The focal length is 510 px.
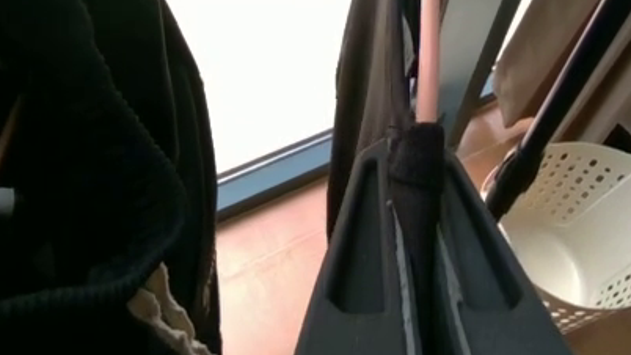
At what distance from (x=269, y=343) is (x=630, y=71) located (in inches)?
41.38

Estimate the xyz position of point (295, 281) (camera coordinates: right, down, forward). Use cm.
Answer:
(-4.5, 25.2, 123.4)

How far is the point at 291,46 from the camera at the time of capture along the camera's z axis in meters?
1.118

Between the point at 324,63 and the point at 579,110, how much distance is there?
69.3cm

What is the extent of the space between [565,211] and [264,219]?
0.755 metres

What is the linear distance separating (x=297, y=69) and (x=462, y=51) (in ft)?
1.300

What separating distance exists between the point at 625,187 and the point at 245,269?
2.965 feet

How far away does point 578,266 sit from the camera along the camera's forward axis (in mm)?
1180

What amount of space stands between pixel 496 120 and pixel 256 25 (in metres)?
0.835

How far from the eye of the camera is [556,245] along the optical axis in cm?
121.1

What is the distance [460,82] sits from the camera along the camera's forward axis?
122.4cm

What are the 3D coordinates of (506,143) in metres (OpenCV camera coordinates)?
(0.571, -0.101, 1.471)

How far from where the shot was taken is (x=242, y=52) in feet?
3.566

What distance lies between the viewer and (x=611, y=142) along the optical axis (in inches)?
52.92

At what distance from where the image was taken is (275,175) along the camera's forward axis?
1.349m

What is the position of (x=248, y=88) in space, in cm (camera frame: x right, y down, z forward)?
(-15.0, -20.3, 118.8)

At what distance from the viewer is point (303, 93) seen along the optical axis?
49.88 inches

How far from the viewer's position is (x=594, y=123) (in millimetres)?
1281
